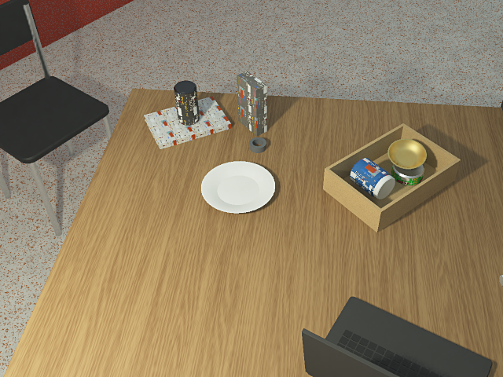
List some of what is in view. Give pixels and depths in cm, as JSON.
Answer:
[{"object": "can", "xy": [408, 175], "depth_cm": 158.4}]

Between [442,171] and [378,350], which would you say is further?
[442,171]

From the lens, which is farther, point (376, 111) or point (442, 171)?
point (376, 111)

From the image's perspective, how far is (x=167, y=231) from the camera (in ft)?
4.97

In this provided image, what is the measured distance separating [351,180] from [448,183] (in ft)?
0.86

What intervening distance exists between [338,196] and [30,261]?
153.8 cm

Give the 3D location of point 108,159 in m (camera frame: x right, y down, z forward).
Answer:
(-0.412, -0.082, 1.714)

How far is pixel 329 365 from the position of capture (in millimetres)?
1117

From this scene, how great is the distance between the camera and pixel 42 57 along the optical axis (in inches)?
102.56

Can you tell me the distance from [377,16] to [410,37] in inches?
12.32

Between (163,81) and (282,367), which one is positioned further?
(163,81)

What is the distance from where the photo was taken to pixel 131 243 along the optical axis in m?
1.49

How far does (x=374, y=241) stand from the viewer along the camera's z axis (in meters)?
1.47

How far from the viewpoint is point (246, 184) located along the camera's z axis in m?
1.62

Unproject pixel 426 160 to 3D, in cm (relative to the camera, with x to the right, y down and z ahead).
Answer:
(48.8, -7.8, 166.3)

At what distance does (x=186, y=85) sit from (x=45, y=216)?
1310 mm

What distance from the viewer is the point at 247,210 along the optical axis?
153.3 centimetres

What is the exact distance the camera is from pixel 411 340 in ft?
4.14
